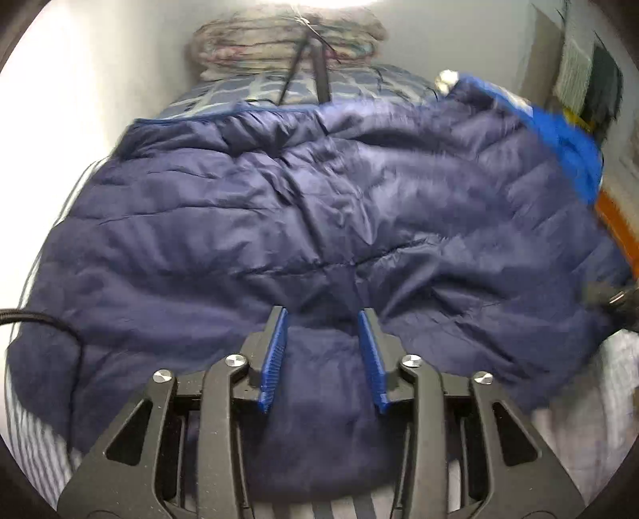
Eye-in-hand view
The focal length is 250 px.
> Camera-to-spot at (x=235, y=264) range, in cm? Reply in plain English.
The range from the camera to the spot at (x=235, y=264) is 15.2 centimetres.
> What's the range from the camera to the spot at (x=210, y=374), in cm? Reply in plain English.
The distance from the camera to the spot at (x=210, y=374) comes out to 6.6 centimetres.
> Based on this photo, what's the distance between the spot at (x=373, y=333) and the spot at (x=235, y=264), in cm? Reply in plain English.
Going straight from the spot at (x=373, y=333) to the spot at (x=235, y=264) covers 9.9 centimetres.
> depth of the spot at (x=230, y=205)
I need it in cm. Reply in plain English.
The camera is separated from the spot at (x=230, y=205) by 18.4 centimetres.
